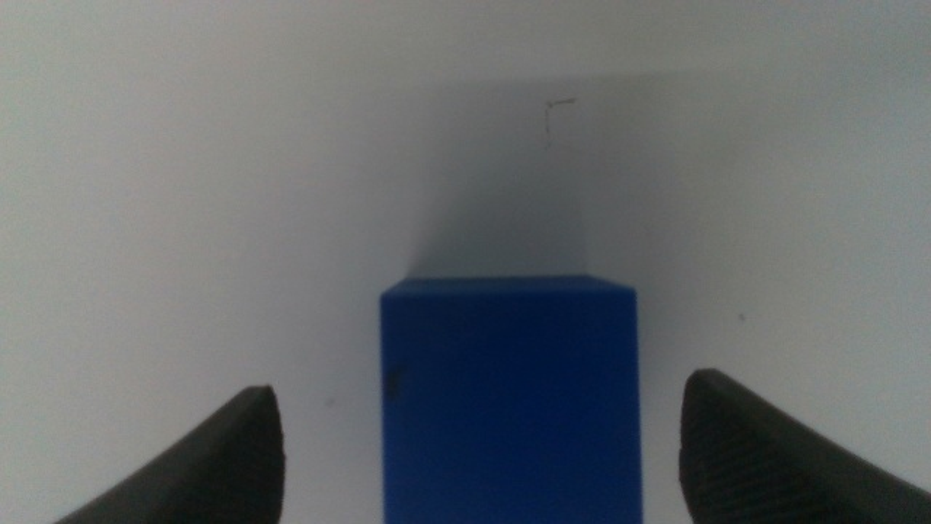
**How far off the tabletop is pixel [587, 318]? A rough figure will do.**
0.05 metres

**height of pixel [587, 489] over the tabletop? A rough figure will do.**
0.05 metres

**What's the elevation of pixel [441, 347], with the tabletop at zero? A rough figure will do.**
0.05 metres

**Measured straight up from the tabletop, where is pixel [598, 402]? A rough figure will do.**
0.05 metres

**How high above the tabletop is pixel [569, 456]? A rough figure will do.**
0.05 metres

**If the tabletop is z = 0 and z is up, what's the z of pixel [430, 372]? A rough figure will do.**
0.05 metres

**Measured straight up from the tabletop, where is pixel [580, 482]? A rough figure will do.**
0.05 metres

